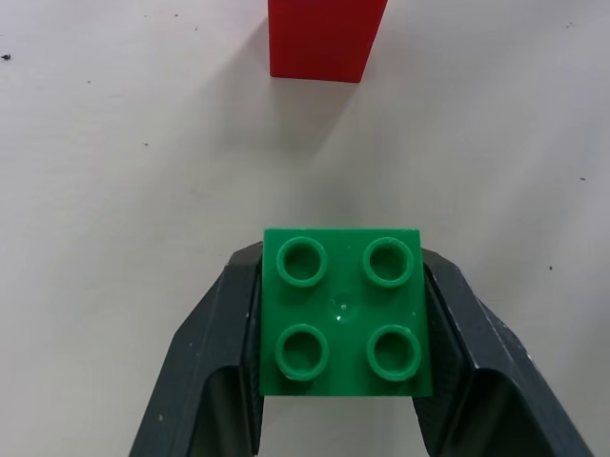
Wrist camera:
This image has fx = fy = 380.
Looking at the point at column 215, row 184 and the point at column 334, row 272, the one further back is the point at column 215, row 184.
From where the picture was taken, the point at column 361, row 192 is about 12.0 centimeters away.
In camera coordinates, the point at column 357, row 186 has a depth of 12.1 centimeters.
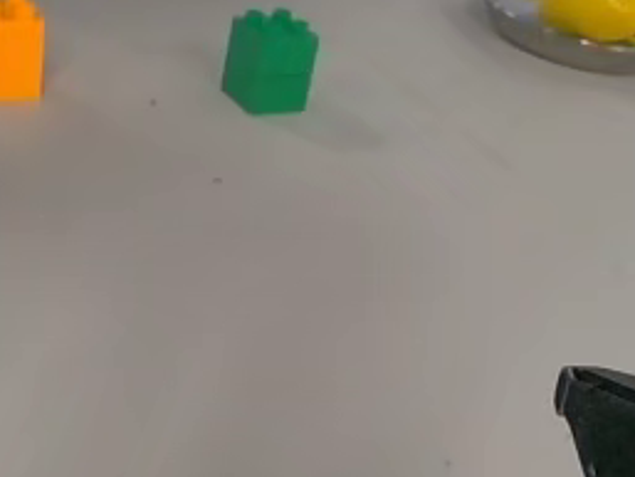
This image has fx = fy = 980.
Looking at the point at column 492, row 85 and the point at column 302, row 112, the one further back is the point at column 492, row 85.
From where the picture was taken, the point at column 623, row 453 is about 9.5 centimeters away.
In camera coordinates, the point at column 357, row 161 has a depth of 44.5 centimeters.
